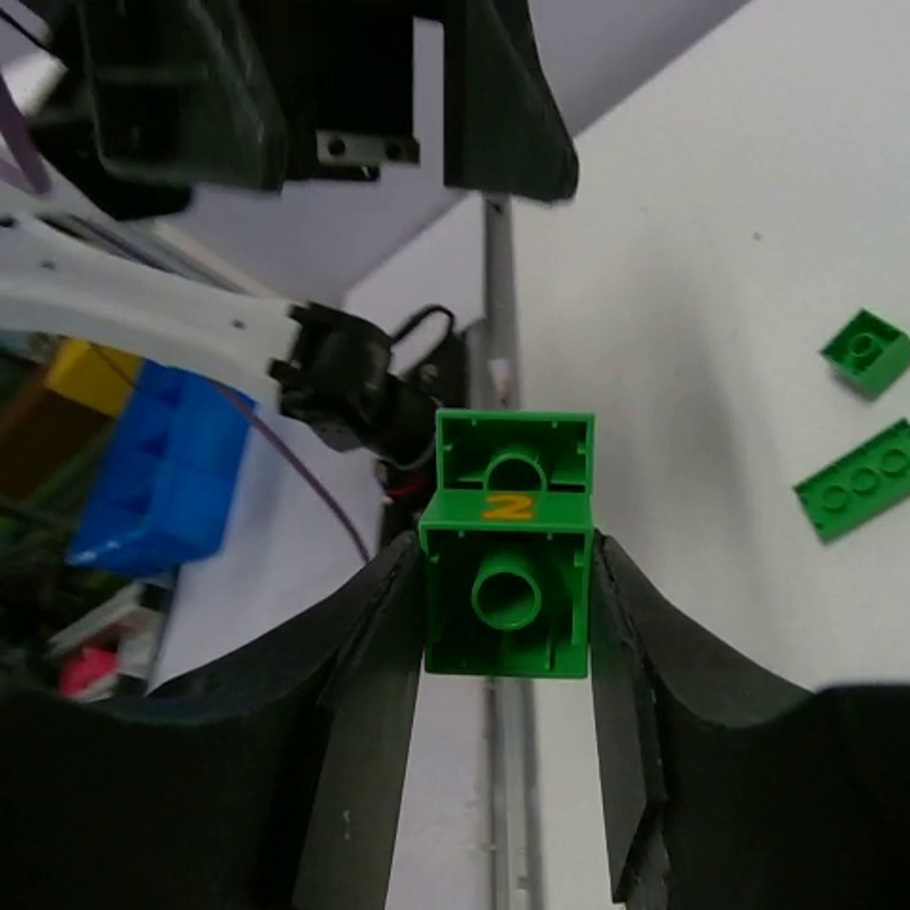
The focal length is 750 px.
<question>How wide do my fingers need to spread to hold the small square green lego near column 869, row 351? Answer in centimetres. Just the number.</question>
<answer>3.6</answer>
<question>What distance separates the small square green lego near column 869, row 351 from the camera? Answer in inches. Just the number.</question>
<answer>14.6</answer>
